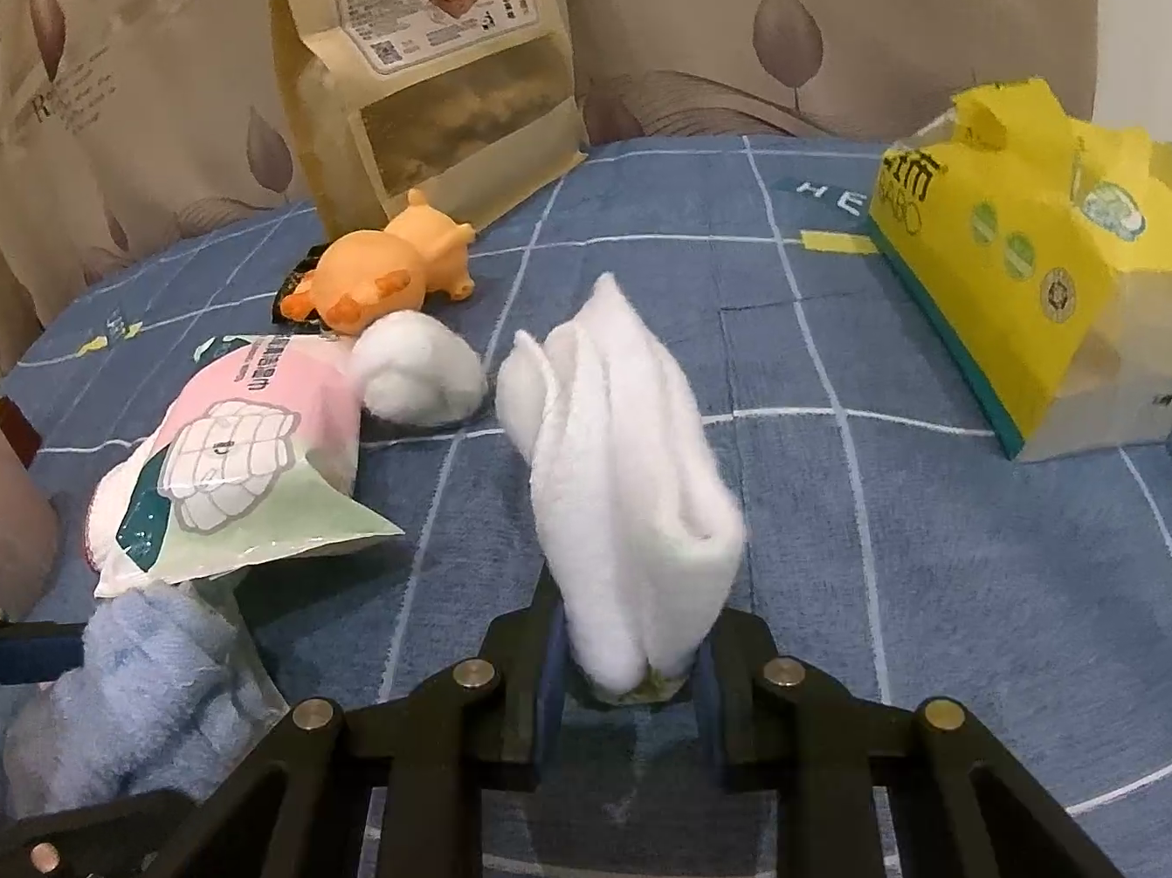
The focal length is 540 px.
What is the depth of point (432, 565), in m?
0.140
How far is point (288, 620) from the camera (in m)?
0.129
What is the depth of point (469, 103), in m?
0.239
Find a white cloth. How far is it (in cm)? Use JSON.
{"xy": [631, 478], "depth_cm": 8.6}
